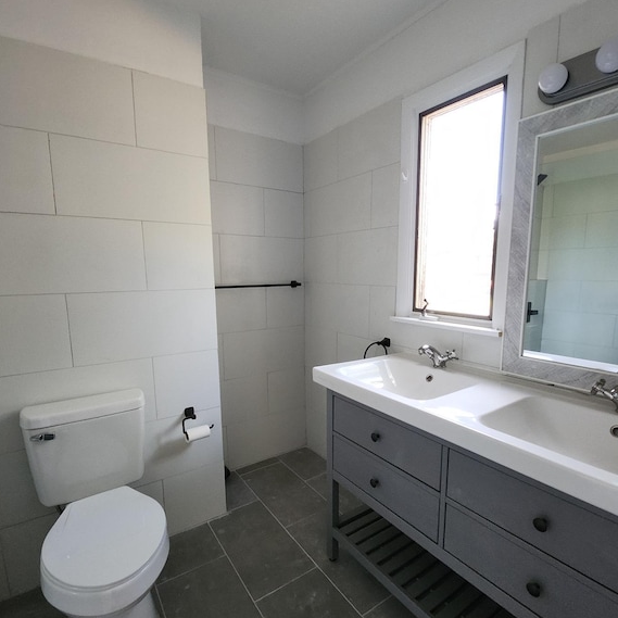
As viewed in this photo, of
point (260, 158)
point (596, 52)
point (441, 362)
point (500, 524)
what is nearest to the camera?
point (500, 524)

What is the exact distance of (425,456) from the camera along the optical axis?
1129 millimetres

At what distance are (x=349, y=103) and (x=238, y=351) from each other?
5.23ft

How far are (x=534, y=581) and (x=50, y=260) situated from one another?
1.91 meters

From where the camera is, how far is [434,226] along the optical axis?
1765 millimetres

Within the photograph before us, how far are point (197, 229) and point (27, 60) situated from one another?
816mm

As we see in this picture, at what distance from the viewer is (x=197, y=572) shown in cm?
158

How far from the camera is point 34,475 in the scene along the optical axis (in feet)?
4.52

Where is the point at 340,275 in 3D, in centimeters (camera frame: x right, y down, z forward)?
(19, -20, 220)

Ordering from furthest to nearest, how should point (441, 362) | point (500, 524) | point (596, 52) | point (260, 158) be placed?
point (260, 158), point (441, 362), point (596, 52), point (500, 524)

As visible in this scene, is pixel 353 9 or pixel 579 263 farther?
pixel 353 9

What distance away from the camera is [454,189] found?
5.48 feet

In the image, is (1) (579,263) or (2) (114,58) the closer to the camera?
(1) (579,263)

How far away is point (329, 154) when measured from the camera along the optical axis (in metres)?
2.24

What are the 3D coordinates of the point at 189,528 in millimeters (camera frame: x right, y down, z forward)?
(-617, 1140, 1860)

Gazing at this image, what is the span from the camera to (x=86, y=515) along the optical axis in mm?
1311

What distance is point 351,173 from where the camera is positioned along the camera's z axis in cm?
208

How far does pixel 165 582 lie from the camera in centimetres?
154

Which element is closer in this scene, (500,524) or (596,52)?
(500,524)

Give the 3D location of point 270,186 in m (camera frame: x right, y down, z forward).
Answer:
(-0.24, -0.78, 2.36)

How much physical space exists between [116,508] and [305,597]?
83 cm

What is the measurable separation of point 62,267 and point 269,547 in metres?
1.55

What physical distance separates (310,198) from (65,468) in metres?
1.93
